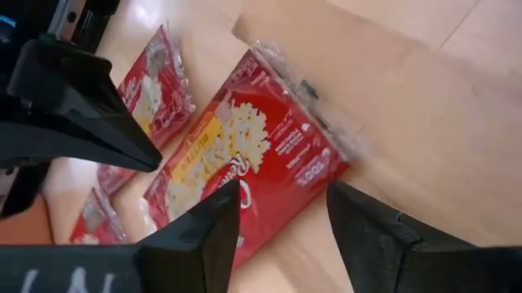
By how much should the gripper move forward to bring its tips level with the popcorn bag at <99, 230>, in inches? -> 4.9 inches forward.
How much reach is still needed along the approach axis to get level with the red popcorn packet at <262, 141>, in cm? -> 4.7 centimeters more.
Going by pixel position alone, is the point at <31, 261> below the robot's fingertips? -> Yes.
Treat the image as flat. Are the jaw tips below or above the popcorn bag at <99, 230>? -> In the image, the jaw tips are above the popcorn bag at <99, 230>.
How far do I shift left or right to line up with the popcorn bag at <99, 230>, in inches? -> About 6.9 inches left, I think.
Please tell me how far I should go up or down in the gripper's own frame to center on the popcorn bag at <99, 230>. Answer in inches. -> Move the gripper 4.4 inches down.
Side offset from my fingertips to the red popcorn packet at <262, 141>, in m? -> Close to 0.011 meters left.
